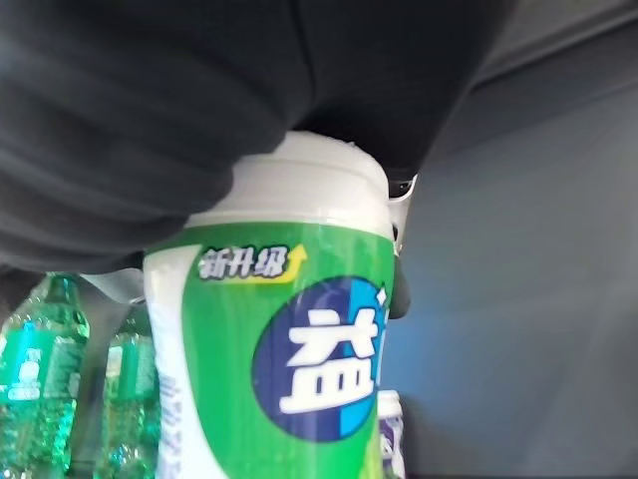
How distant is point 68,255 from point 341,123?
A) 3 centimeters B) 2 centimeters C) 7 centimeters D) 14 centimeters
C) 7 centimeters
Between point 354,80 and point 390,177, which is at greater depth?
A) point 390,177 B) point 354,80
A) point 390,177
Let me know the depth of point 346,266.
A) 16 centimeters B) 3 centimeters C) 7 centimeters D) 33 centimeters
C) 7 centimeters
